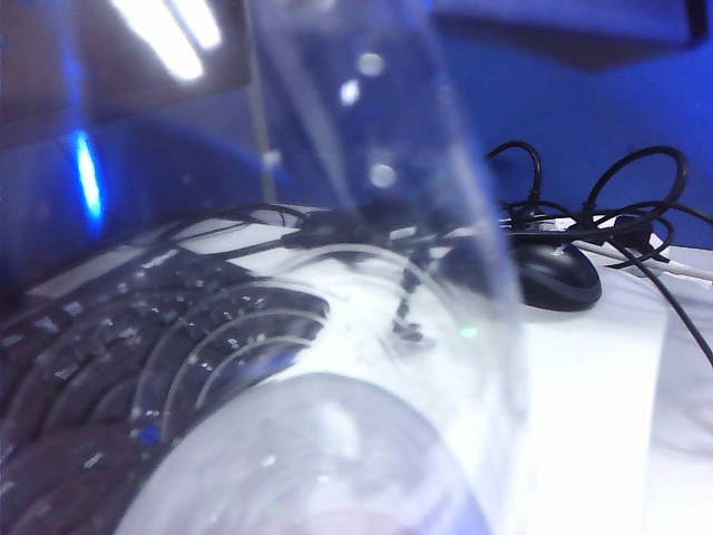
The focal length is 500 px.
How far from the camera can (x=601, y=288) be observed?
33.6 cm

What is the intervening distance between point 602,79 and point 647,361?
267mm

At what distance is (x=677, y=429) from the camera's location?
28.8cm

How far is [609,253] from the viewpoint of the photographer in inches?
15.42

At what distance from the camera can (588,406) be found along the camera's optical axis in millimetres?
262

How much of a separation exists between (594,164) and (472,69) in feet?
0.471

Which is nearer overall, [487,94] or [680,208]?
[680,208]

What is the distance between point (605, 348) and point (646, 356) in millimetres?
22

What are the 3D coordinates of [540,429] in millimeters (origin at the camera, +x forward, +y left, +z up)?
(248, -85, -78)

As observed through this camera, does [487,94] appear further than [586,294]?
Yes

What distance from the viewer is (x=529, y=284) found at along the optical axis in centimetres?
33.4

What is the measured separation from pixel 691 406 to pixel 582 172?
248 mm

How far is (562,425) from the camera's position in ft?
0.823

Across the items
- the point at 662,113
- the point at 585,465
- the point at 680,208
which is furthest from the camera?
the point at 662,113

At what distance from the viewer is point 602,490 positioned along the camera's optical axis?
8.58 inches

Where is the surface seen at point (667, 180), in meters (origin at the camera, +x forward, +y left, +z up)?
(0.447, -0.265, 0.078)

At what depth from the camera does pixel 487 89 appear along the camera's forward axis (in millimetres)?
476

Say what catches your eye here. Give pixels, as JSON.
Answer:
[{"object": "bottle", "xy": [368, 333]}]
